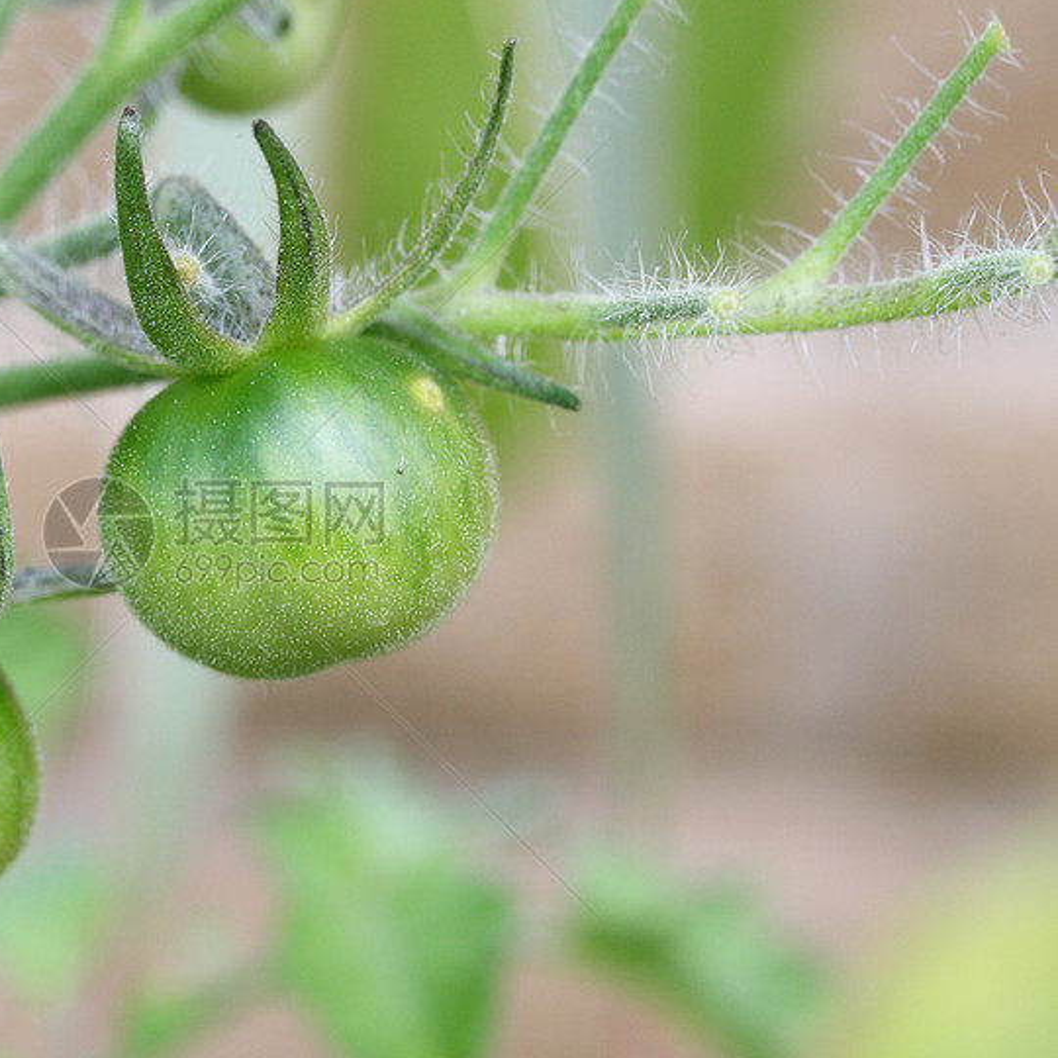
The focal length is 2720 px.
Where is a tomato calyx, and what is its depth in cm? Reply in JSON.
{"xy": [232, 277], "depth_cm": 12.9}
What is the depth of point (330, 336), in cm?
12.7
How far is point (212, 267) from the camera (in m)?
0.129
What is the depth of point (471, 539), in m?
0.125
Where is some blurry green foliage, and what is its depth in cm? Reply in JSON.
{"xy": [390, 935], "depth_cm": 19.9}
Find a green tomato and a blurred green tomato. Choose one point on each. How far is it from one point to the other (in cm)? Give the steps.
Green tomato: at (298, 510), depth ≈ 12.2 cm
Blurred green tomato: at (267, 59), depth ≈ 15.4 cm
Gap across the image ≈ 2.6 cm
Depth gap = 15.4 - 12.2 = 3.2 cm
Straight-line distance = √(gap across the image² + depth gap²) = √(2.6² + 3.2²) = 4.1 cm
